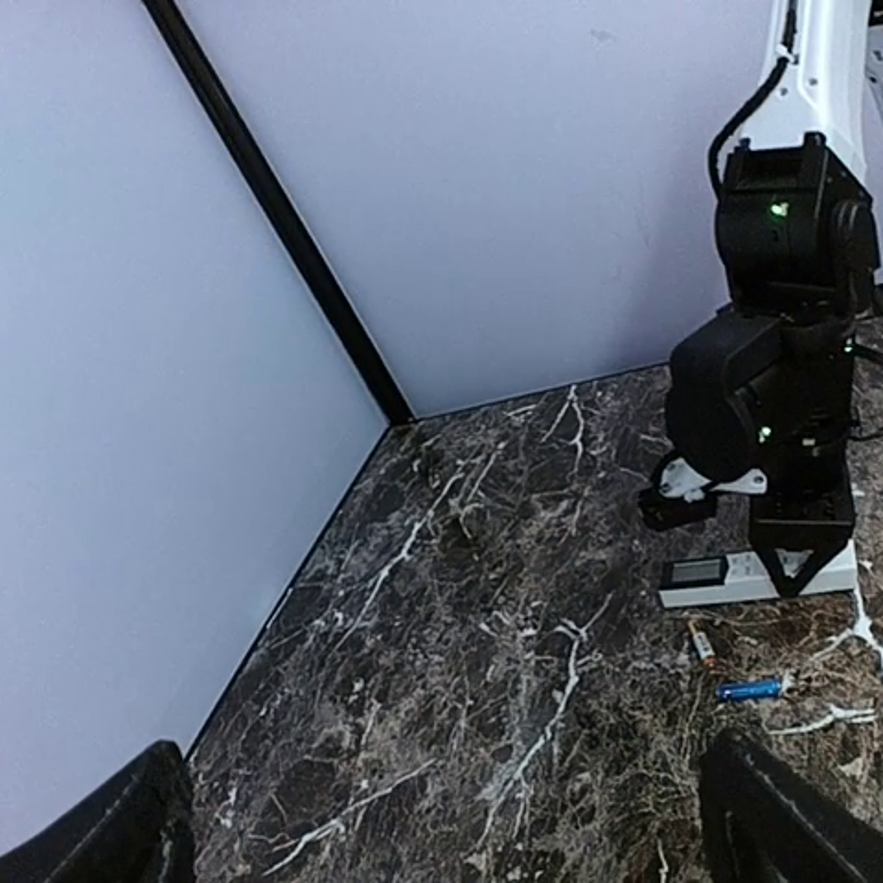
**Question:** Would moving the gripper 40 centimeters in its pointing direction leave it still before the small blue battery?
**Answer:** no

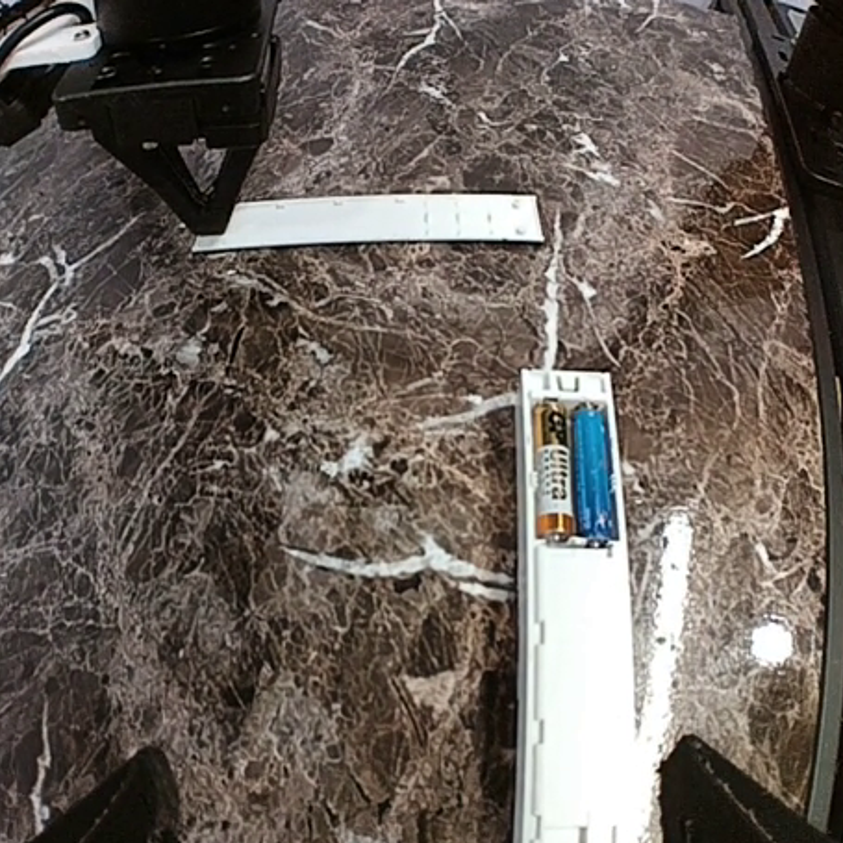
**Question:** Would moving the gripper 13 centimeters in its pointing direction leave it still before the white cover strip located at x=362, y=217?
**Answer:** yes

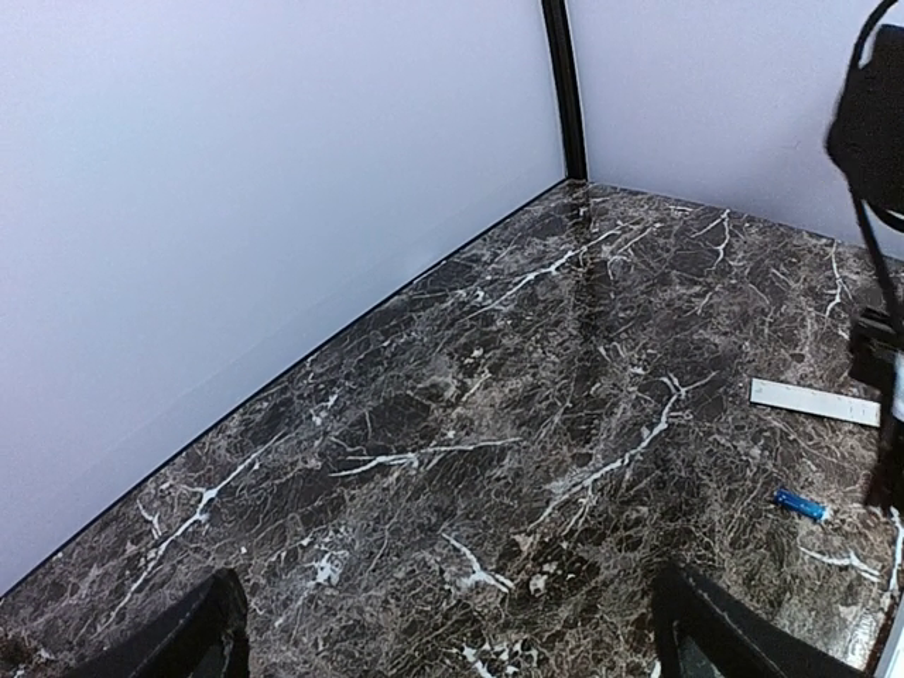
**Question:** Would moving the gripper 12 centimeters in its pointing direction leave it still before the small blue battery?
**Answer:** yes

